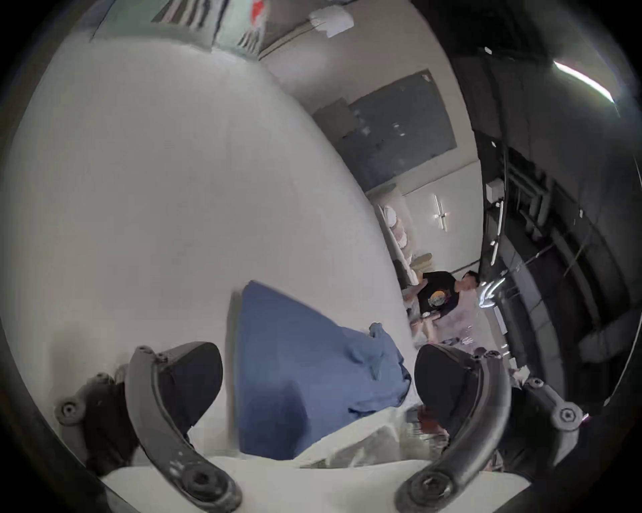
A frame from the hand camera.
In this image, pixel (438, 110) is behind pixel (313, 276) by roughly 1709 millimeters.
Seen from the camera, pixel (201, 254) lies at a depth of 136 millimeters.
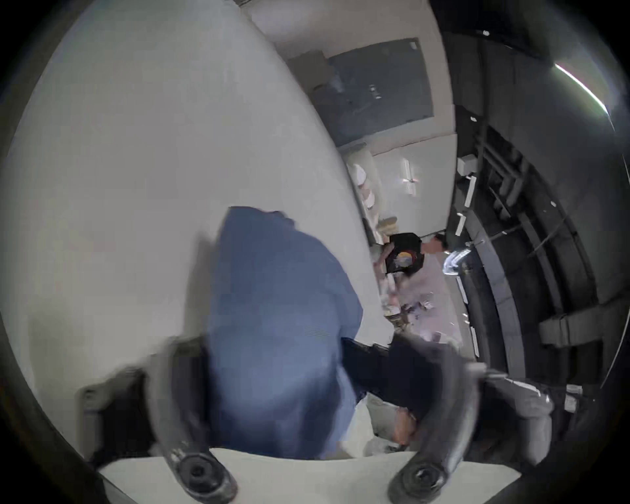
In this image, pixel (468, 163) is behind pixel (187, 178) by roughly 2708 millimeters.
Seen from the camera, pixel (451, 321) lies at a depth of 4566 millimeters.
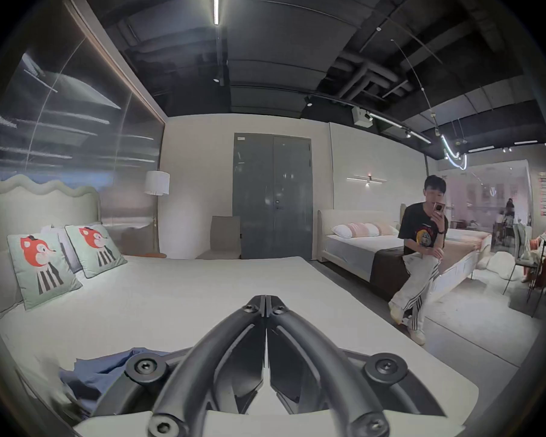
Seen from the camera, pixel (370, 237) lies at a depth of 2466 millimeters.
